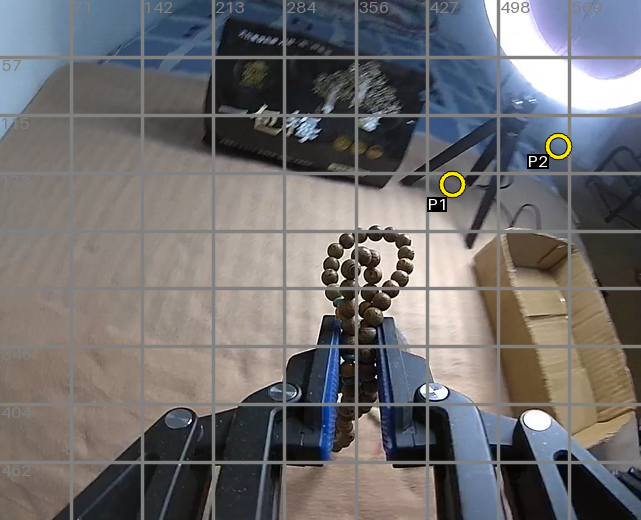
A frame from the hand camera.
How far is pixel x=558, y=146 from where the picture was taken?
163.8 cm
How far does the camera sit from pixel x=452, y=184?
47.5 cm
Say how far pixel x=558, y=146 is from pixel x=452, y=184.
181.9 cm
